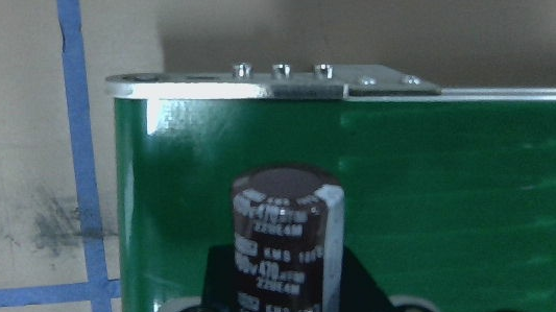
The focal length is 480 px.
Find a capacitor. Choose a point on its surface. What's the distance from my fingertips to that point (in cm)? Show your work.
Where the fingertips would meet: pixel (281, 275), depth ~ 16.0 cm
Capacitor: pixel (288, 207), depth ~ 12.4 cm
Forward = object depth - fingertip depth = 12.4 - 16.0 = -3.6 cm
Right of the fingertips ~ -0.1 cm
Down from the fingertips ~ -3.1 cm
Straight-line distance = sqrt(forward**2 + right**2 + down**2) = sqrt((-3.6)**2 + (-0.1)**2 + (-3.1)**2) = 4.8 cm
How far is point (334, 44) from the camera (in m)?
0.23
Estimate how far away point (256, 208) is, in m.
0.13
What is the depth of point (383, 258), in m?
0.18
